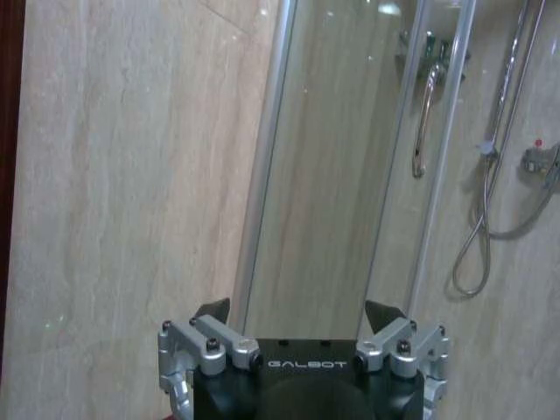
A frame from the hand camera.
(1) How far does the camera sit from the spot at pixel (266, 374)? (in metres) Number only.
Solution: 0.134
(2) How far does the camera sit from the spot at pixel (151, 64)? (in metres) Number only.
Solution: 0.616
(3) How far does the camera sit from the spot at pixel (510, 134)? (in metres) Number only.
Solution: 1.062
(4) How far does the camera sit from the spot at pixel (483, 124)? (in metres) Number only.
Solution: 1.123
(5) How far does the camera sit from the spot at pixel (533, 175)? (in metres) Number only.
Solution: 1.010
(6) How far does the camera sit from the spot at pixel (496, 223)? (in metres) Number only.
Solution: 1.070
